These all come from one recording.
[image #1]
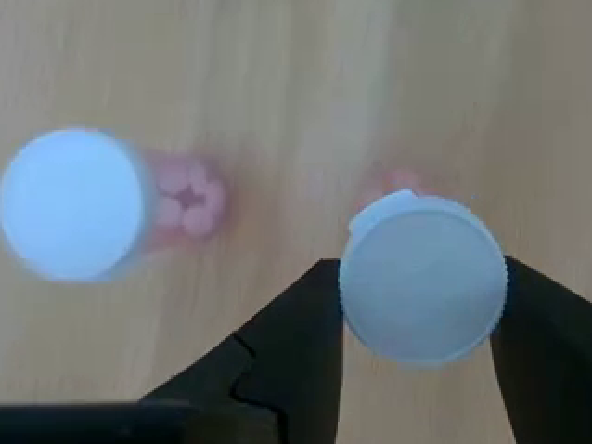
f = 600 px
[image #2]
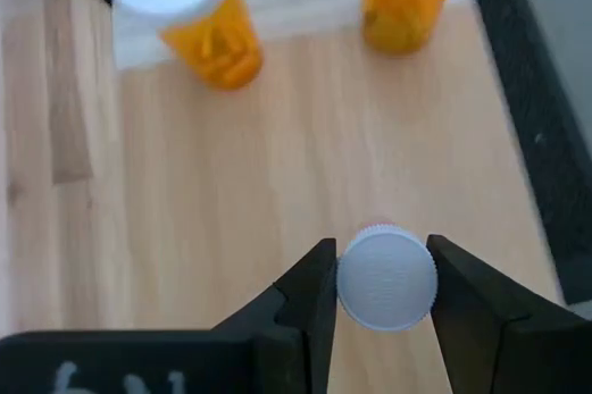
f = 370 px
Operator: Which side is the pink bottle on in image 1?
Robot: right
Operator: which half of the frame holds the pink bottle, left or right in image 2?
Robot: right
